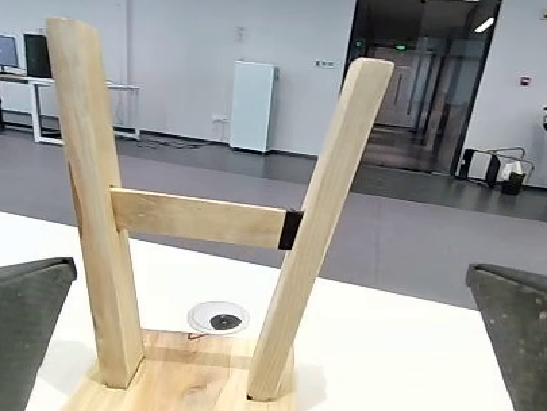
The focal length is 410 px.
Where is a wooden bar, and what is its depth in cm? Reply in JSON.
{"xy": [368, 77], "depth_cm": 22.5}
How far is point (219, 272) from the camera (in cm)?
47.4
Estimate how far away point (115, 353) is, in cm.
25.6
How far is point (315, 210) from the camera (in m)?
0.247
